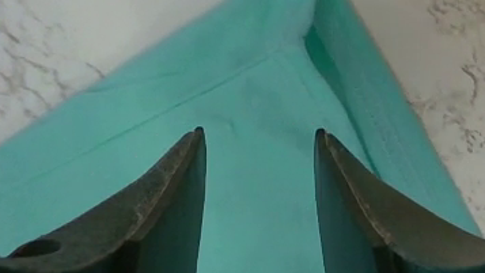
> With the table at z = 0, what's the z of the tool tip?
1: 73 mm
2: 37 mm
1: 73 mm
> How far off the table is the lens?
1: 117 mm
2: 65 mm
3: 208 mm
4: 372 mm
3: 208 mm
